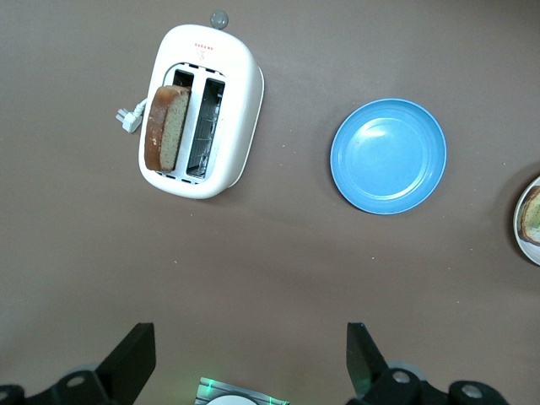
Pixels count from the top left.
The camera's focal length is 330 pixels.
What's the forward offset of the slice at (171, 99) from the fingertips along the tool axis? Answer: I'd say 0.215 m.
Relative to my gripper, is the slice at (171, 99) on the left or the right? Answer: From what I can see, left.
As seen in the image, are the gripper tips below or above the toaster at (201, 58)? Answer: In the image, the gripper tips are below the toaster at (201, 58).
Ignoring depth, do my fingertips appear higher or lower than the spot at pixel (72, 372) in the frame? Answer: In the frame, the fingertips appear higher than the spot at pixel (72, 372).
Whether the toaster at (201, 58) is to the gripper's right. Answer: no
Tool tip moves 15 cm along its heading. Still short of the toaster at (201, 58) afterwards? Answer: yes
